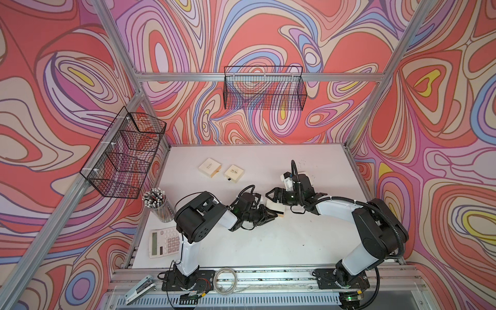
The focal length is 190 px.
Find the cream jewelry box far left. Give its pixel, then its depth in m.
(210, 167), 1.065 m
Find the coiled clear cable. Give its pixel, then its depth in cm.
(233, 274), 74.6 cm
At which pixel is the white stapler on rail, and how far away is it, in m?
(147, 285), 0.710 m
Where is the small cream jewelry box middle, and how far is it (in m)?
(233, 173), 1.043 m
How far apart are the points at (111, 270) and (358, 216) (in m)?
0.92
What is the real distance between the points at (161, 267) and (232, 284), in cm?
30.1
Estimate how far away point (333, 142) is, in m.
1.27
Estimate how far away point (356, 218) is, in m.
0.49
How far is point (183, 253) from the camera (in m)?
0.57
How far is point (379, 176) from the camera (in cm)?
97.8
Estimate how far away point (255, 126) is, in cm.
116.4
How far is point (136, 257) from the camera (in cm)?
80.9
